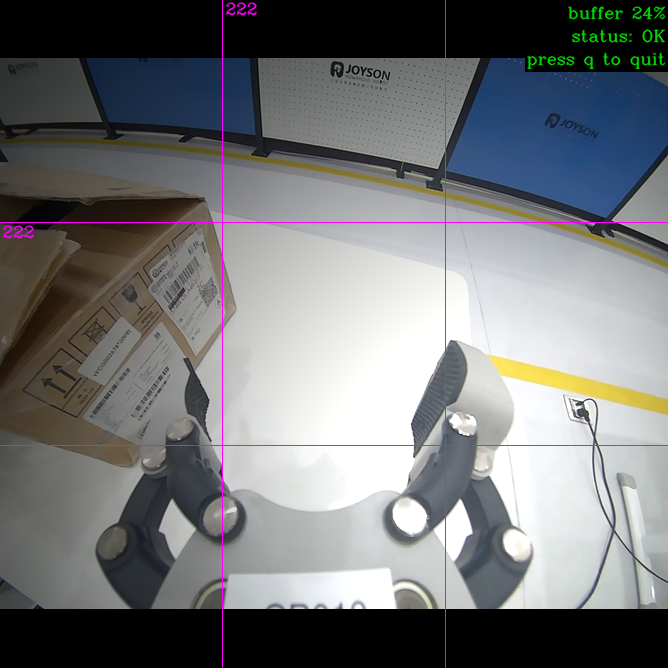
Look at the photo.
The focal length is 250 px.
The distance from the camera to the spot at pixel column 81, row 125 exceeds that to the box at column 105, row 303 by 1.93 m.
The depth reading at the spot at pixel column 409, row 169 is 2.07 m.
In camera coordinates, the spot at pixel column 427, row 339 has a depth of 0.38 m.
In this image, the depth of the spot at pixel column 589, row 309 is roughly 1.40 m.
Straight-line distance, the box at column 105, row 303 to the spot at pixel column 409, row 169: 2.52 m.
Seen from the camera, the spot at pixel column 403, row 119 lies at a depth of 1.78 m.
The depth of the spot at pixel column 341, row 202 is 1.76 m.
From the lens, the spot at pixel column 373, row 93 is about 1.69 m away.
